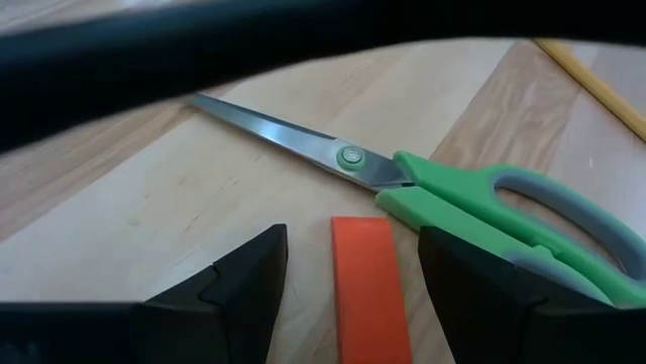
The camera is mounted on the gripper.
To carry something from the green-handled scissors over to the small orange-red block seen at (368, 288), which direction in the camera image does the arm travel, right or left?
left
Starting at the middle of the photo, does the path to the green-handled scissors head away from or towards the right border?
towards
